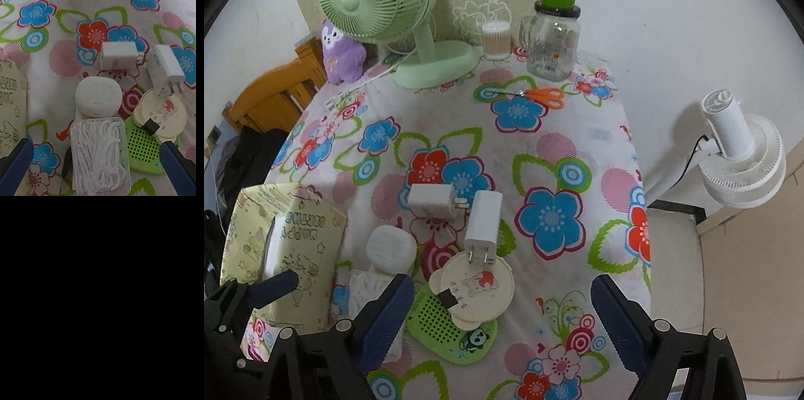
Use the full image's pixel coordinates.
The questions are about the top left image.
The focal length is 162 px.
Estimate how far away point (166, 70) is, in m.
0.18
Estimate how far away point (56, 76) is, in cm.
22.4
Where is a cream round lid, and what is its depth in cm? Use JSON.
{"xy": [161, 115], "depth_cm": 19.9}
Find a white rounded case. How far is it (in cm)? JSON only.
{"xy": [98, 97], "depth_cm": 17.7}
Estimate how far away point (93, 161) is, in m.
0.16
